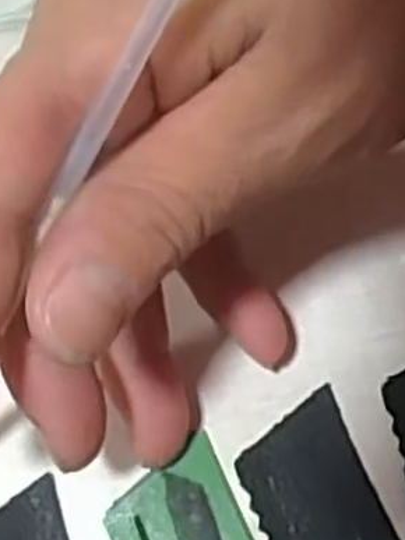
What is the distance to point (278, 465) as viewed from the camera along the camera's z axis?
212mm

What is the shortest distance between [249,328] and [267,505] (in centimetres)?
3.8

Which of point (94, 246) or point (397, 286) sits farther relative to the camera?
point (397, 286)

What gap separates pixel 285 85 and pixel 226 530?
0.098m

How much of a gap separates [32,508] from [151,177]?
0.285ft

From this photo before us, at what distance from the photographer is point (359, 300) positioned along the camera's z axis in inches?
8.95

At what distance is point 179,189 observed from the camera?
0.157 m

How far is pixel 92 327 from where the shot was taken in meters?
0.156

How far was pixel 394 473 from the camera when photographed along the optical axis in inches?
8.30

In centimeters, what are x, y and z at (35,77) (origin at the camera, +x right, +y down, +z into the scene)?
(-2.7, -3.1, 15.3)

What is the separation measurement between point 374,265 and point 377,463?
4.8 cm

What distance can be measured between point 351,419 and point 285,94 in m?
0.088

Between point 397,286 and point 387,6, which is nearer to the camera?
point 387,6

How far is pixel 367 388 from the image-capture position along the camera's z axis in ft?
0.716

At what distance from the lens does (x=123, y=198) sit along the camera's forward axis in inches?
6.20

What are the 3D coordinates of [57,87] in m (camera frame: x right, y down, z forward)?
(-0.023, -0.029, 0.153)

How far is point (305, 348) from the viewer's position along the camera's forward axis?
0.222m

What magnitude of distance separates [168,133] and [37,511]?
3.65 inches

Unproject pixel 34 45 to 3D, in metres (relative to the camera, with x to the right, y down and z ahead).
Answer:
(-0.028, -0.037, 0.156)

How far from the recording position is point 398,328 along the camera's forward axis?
8.84 inches
